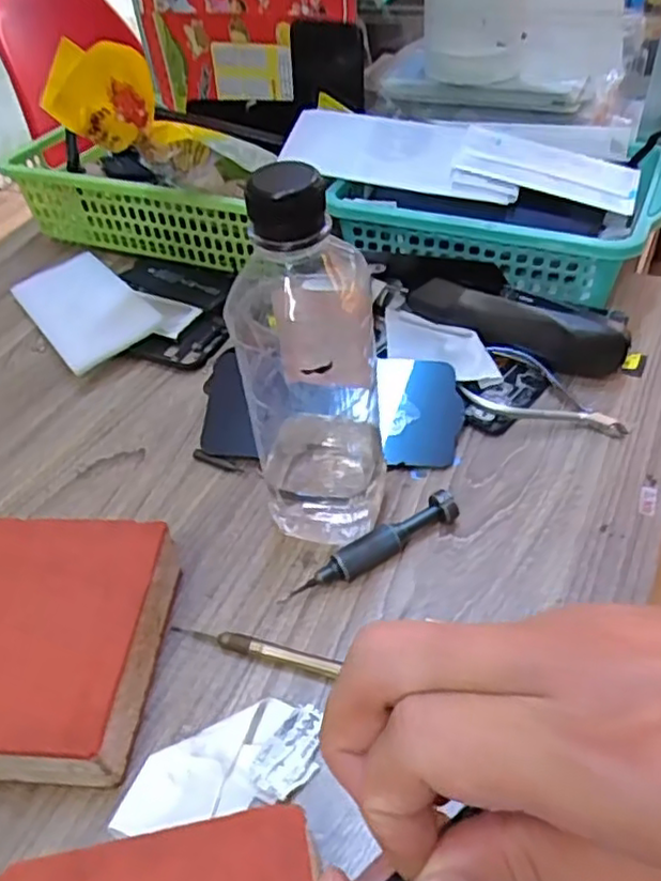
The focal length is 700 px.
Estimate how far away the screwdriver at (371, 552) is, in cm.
36.3
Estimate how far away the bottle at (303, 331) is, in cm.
32.9
